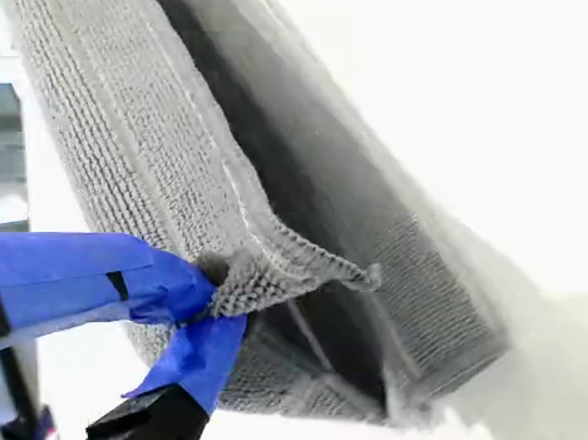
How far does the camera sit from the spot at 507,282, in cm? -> The camera is 14.5cm from the spot at 507,282.
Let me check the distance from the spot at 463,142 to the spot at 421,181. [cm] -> I'd say 1.5cm.
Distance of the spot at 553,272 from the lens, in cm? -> Estimated at 13.8cm.
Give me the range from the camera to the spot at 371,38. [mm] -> It's about 168mm away.
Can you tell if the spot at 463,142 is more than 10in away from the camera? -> No.
